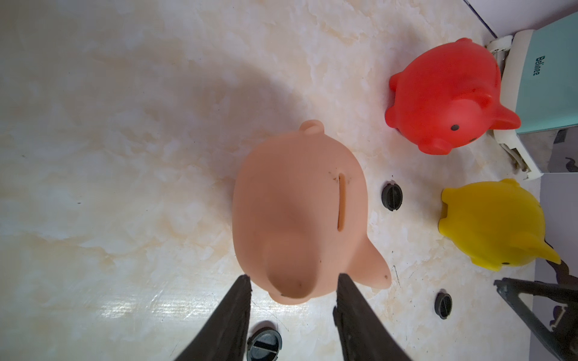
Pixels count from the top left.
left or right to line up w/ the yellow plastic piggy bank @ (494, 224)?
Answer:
right
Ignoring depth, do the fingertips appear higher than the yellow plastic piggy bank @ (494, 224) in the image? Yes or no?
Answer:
no
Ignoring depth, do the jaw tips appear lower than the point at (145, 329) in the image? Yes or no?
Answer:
no
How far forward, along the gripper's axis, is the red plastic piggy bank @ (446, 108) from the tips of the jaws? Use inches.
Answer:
6.0in
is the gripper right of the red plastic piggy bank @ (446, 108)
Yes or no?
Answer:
no
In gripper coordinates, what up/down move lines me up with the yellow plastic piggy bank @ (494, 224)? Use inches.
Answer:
down by 3.5in
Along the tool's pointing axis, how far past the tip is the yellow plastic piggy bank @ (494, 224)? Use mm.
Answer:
145mm
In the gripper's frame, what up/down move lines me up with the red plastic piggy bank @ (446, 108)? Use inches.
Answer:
up by 2.0in
